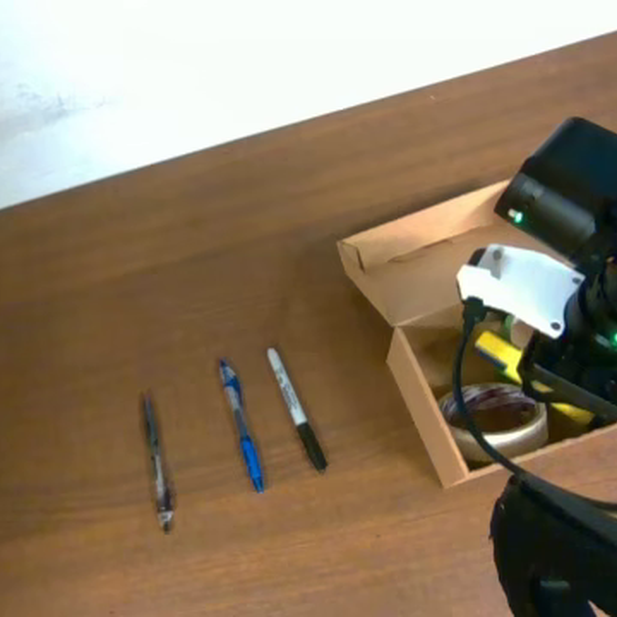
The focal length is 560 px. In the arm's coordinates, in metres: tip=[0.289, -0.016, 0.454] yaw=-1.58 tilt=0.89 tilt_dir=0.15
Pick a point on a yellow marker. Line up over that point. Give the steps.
Yellow marker: at (497, 350)
Where the gripper would land: (328, 548)
Error right in the image ~ 0.150 m
Error up in the image ~ 0.149 m
Image right, in the arm's axes = (cos(yaw), sin(yaw)) = (cos(-1.58), sin(-1.58)) = (-0.009, -1.000)
Image up, in the arm's axes = (-sin(yaw), cos(yaw)) = (1.000, -0.009)
Move = error right * image right + error up * image up = 0.150 * (-0.009, -1.000) + 0.149 * (1.000, -0.009) = (0.148, -0.151) m
New position = tip + move = (0.289, -0.016) + (0.148, -0.151) = (0.437, -0.167) m
Distance to move = sqrt(0.148**2 + (-0.151)**2) = 0.211 m
Lined up already (within 0.02 m)? 0.211 >= 0.02, so no
